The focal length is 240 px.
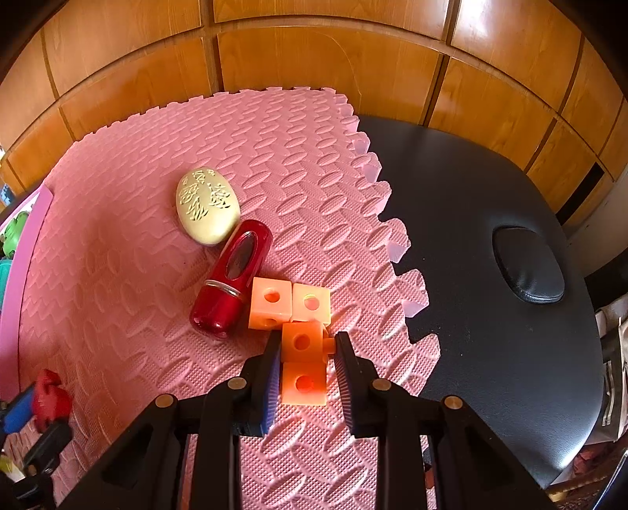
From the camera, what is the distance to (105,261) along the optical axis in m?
0.15

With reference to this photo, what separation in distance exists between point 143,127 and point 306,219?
0.33 metres

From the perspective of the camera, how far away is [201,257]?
5.97 inches

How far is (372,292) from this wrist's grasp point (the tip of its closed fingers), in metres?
0.05

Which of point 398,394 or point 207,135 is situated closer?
point 398,394

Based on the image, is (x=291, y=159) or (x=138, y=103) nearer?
(x=291, y=159)

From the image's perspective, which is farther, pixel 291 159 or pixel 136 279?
pixel 291 159

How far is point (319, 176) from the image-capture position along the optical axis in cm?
19.6

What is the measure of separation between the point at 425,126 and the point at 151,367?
1.781 ft

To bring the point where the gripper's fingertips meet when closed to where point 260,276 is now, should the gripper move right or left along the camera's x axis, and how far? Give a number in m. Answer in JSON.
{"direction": "left", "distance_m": 0.031}

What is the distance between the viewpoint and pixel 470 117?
331 mm

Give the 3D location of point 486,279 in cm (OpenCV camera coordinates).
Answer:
(17.2, 0.6, 18.8)

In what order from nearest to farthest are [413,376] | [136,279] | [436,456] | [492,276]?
[436,456] < [413,376] < [136,279] < [492,276]

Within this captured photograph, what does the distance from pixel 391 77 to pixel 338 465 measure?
0.49 meters

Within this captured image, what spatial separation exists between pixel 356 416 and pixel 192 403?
56mm

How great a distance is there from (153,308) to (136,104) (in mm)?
436

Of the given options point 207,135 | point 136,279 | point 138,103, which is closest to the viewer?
point 136,279

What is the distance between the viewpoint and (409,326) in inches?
6.23

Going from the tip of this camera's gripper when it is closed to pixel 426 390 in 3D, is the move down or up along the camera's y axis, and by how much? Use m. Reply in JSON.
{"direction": "down", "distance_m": 0.042}

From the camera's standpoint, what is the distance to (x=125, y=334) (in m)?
0.12

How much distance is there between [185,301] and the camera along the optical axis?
0.446ft

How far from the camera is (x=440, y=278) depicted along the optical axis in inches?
7.14

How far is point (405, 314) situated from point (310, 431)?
0.10 metres

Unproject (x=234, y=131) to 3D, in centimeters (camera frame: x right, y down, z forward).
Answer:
(-8.4, -16.2, 23.2)

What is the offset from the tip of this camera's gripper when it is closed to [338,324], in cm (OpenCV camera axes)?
(1.6, -0.8, 0.5)

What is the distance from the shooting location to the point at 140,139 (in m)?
0.24

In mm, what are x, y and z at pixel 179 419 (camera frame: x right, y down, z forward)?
(-42, 48, 60)
